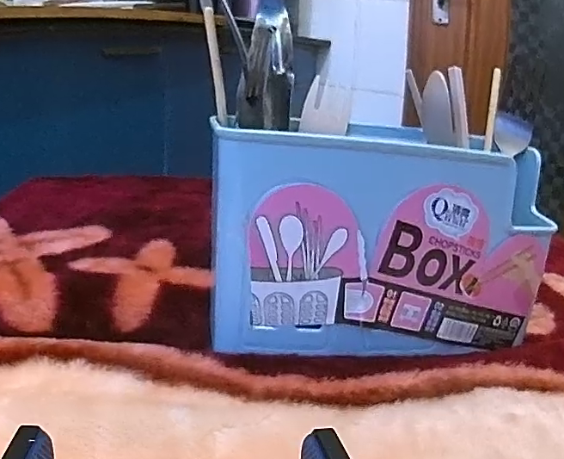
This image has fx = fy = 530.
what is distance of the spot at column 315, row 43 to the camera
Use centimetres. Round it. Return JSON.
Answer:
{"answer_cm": 158}
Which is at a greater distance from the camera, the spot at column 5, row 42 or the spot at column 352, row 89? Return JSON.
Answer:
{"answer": "spot at column 352, row 89"}
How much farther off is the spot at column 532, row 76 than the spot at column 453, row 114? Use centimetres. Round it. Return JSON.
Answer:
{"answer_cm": 108}
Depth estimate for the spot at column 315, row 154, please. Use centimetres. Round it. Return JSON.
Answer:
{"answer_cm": 23}
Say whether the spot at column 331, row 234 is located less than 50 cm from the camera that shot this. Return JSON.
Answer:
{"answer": true}
